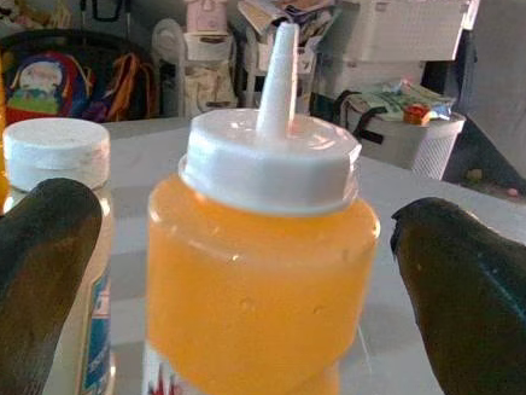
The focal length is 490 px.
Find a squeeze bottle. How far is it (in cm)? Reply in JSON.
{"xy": [258, 308], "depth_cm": 11.0}
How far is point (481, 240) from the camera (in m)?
0.078
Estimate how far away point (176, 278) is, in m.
0.116
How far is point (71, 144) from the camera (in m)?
0.190
